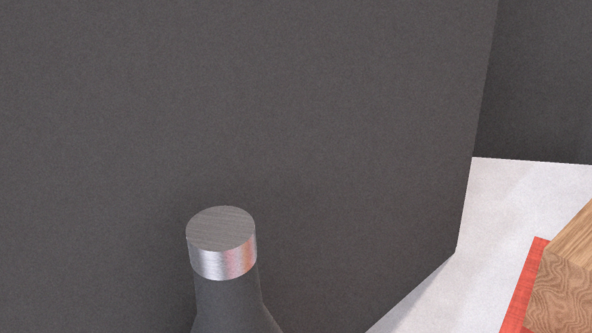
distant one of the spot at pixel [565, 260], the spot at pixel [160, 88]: the spot at pixel [565, 260]
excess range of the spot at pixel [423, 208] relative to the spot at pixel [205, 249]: 233 millimeters
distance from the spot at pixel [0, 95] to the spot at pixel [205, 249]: 99 millimeters
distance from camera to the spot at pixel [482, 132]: 861 millimeters
